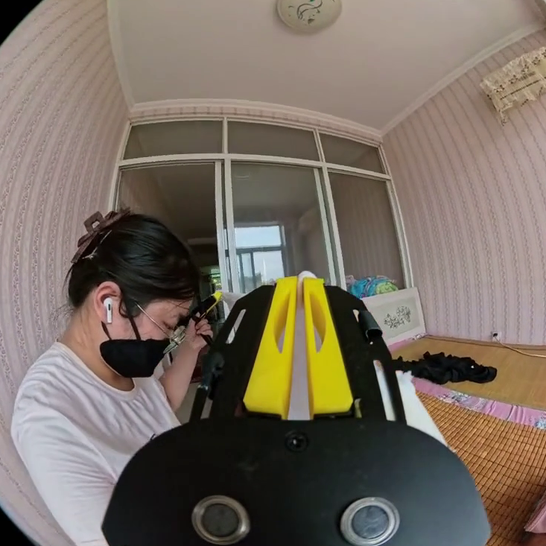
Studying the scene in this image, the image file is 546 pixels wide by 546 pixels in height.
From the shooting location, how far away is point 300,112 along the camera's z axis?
1.771m

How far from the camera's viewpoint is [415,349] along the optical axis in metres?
1.438

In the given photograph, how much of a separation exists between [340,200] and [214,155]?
1288mm

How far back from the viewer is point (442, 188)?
1442 mm

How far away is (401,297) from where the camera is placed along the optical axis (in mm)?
1789

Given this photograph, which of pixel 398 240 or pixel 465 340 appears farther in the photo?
pixel 398 240

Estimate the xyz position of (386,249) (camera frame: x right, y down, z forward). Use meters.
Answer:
(1.309, -0.283, 2.174)

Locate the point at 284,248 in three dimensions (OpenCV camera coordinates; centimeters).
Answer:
(9.2, -20.8, 176.2)

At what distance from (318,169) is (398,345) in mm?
1826

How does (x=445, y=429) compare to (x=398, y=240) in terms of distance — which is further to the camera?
(x=398, y=240)

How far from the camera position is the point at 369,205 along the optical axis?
2.114 metres

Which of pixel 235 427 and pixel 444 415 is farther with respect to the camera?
pixel 444 415

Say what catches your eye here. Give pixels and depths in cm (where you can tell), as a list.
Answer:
- bamboo mat (512, 449)
- dark garment (445, 367): 94.6 cm

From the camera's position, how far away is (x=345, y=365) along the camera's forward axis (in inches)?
2.58

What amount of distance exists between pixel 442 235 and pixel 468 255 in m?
0.329

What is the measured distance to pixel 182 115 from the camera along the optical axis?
1.504 meters

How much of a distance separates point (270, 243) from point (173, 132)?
137.8cm

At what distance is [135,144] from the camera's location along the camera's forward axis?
58.41 inches
